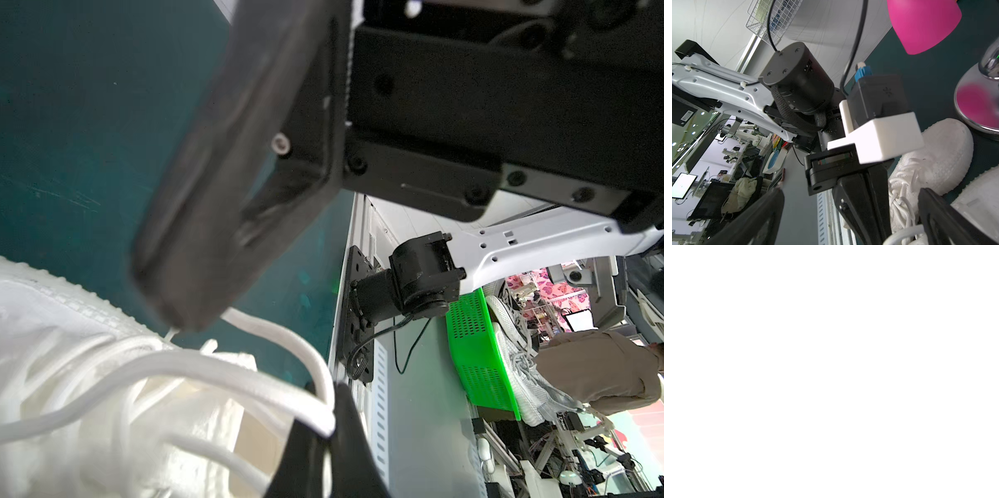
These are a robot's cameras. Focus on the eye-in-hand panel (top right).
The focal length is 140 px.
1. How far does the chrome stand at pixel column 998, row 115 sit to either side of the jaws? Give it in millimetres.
right by 222 millimetres
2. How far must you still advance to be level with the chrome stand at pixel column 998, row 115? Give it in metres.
0.124 metres
